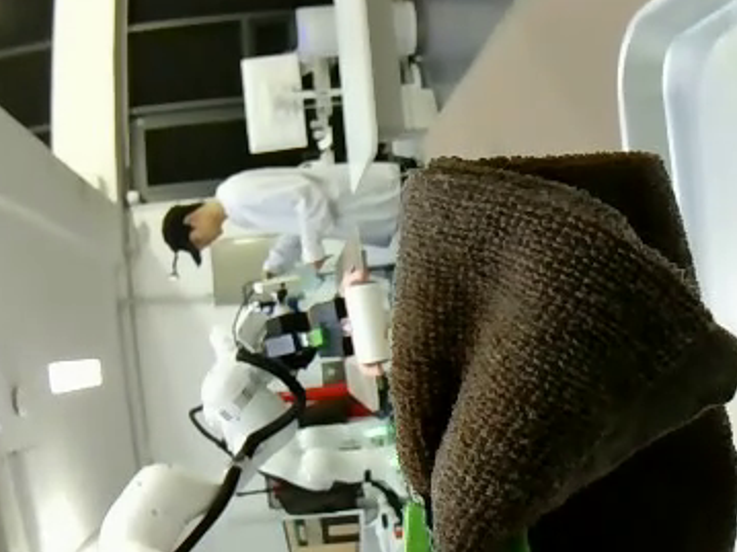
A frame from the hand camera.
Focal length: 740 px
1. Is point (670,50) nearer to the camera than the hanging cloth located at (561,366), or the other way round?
The hanging cloth located at (561,366).
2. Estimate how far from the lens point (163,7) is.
About 643.6 cm.
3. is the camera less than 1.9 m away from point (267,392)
Yes.
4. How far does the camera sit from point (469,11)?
About 373.6 cm.
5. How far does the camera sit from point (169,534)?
About 105.5 cm.
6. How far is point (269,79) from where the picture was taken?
About 502.4 cm.
